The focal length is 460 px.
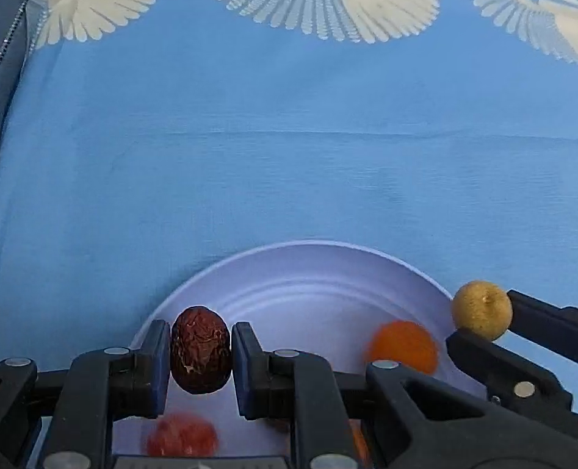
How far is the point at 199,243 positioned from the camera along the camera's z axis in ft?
0.856

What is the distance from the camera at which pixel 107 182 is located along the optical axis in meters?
0.272

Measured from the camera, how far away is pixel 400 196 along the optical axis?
301 millimetres

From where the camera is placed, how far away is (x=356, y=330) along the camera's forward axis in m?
0.236

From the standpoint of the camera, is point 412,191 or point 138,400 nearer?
point 138,400

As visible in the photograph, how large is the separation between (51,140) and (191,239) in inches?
5.05

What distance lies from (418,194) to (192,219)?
15.3cm

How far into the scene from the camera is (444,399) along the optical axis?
0.087m

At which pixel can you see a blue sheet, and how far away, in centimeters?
[278,132], 31.7 centimeters

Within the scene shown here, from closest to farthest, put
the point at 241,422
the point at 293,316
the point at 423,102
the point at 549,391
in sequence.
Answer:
1. the point at 549,391
2. the point at 241,422
3. the point at 293,316
4. the point at 423,102

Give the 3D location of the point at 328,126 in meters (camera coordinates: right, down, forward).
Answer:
(0.030, -0.078, 0.325)

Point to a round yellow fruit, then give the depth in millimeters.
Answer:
[481, 309], 167 millimeters

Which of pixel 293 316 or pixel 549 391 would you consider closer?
pixel 549 391

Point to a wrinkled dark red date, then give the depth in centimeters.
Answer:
(200, 358), 13.4 centimeters

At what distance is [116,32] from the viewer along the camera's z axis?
1.167 feet

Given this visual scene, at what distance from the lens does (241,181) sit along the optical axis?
28.9 cm

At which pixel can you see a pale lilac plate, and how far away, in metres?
(309, 269), 0.242 metres

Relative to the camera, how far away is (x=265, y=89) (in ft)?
1.106

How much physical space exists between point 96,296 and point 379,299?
15.5 centimetres

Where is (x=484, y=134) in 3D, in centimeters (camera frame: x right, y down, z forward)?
(16.4, -7.9, 34.4)

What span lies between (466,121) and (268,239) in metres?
0.203

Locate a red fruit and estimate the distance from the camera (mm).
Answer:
[182,434], 180 mm
